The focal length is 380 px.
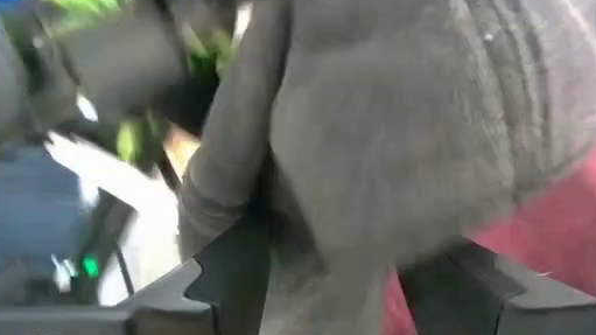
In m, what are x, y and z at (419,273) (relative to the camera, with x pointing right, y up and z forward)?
(0.028, -0.024, 0.086)

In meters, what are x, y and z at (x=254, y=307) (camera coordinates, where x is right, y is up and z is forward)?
(-0.010, -0.032, 0.087)

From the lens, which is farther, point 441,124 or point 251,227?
point 251,227

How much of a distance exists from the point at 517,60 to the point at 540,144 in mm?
16

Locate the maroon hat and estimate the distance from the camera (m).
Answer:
(583,223), 0.149 m

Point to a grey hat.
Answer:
(321, 248)

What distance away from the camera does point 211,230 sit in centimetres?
9.5

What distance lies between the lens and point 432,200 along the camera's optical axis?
0.072 meters

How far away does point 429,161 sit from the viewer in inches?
2.77

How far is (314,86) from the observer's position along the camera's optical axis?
73 mm

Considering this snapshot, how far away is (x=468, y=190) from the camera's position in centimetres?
7.0

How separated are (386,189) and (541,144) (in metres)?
0.029

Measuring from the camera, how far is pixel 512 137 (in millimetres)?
67

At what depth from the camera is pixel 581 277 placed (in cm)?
14.8

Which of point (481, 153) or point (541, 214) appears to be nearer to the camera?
point (481, 153)

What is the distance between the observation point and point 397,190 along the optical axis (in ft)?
0.242

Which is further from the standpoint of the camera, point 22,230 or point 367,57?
point 22,230
